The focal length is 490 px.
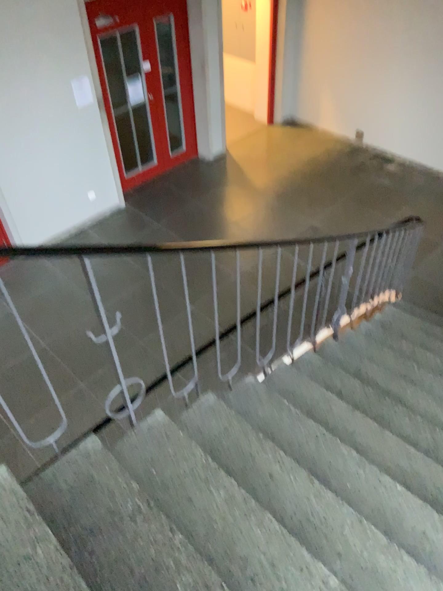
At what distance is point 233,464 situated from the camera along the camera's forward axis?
2.03 meters

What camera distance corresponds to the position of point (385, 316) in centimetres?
427

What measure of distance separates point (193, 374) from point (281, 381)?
2.36 feet

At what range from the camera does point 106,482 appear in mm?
1672

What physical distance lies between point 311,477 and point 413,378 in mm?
1490

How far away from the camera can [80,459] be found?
5.71ft

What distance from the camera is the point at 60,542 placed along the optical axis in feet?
5.15

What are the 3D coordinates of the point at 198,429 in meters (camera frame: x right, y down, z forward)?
(-0.10, 0.62, 2.18)

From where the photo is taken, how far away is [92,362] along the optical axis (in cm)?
463

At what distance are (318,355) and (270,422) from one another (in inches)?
35.9

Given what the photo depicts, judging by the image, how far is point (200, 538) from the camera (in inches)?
65.8

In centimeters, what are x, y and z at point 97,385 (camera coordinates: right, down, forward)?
(-112, 87, 446)

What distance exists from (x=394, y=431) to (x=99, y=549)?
170 centimetres

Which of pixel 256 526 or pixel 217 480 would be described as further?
pixel 217 480

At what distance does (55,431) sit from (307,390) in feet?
7.89

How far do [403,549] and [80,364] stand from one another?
3351mm

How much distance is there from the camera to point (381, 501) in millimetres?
2086

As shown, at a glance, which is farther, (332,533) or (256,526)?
(332,533)

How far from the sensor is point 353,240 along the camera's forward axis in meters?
3.22

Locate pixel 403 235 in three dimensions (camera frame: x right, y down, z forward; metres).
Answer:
(1.57, -0.46, 4.20)
